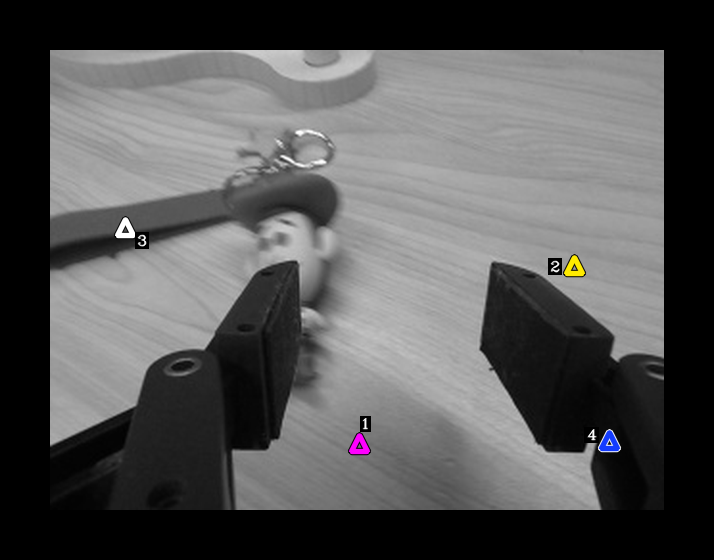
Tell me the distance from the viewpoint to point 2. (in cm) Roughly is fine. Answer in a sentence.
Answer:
From the lens, point 2 is about 16 cm away.
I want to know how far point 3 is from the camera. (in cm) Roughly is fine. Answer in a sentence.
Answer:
From the lens, point 3 is about 17 cm away.
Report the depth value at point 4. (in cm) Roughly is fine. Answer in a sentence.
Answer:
Point 4 is at a depth of 7 cm.
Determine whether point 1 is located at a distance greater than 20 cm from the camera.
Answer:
No.
